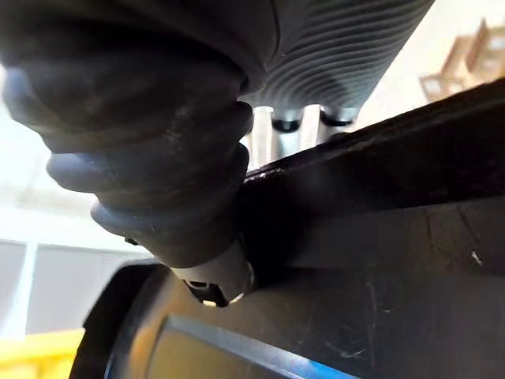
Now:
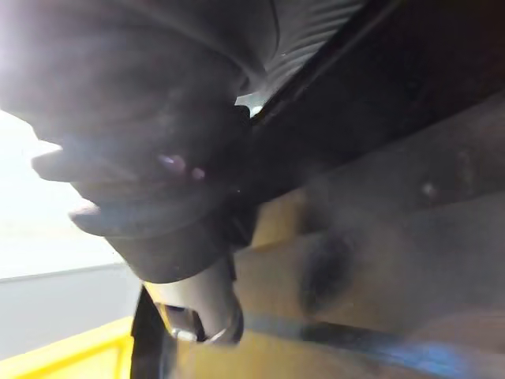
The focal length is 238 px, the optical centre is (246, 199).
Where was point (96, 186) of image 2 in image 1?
on the gripper
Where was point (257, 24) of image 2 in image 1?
on the gripper
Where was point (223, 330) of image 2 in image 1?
on the gripper
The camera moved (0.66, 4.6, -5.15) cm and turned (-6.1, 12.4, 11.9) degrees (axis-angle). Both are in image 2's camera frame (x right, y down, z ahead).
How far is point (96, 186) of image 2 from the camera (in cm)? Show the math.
Match in image 1: it moves with the camera, so can't triangulate
Depth by eye: about 6.1 cm
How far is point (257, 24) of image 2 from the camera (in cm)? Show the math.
Match in image 1: it moves with the camera, so can't triangulate
Depth by eye: about 6.1 cm
